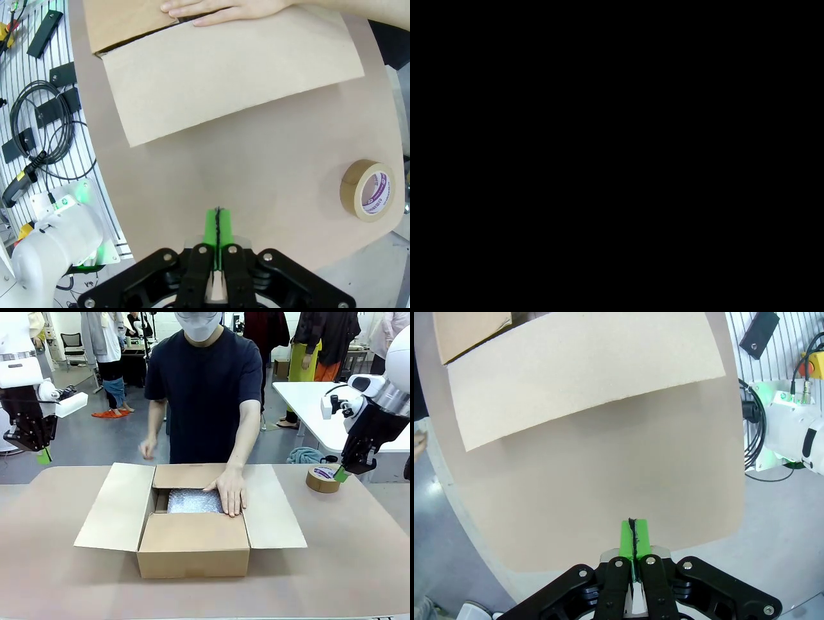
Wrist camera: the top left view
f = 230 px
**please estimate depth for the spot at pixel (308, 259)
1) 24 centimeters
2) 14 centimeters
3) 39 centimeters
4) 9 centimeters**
3

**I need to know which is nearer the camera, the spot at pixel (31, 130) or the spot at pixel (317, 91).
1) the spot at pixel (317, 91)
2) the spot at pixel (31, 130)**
1

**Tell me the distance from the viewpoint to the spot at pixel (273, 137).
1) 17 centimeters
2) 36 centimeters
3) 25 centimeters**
2

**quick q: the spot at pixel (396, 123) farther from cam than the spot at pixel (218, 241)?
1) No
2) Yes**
2

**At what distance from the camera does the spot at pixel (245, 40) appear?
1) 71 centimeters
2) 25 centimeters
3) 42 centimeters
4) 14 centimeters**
2

